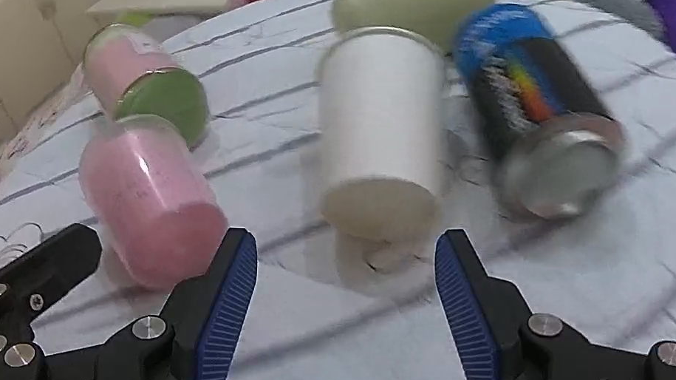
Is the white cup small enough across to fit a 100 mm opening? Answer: yes
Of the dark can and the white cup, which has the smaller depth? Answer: dark can
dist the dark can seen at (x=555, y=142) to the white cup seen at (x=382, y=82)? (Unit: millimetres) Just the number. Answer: 83
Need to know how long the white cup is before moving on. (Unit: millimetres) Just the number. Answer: 106
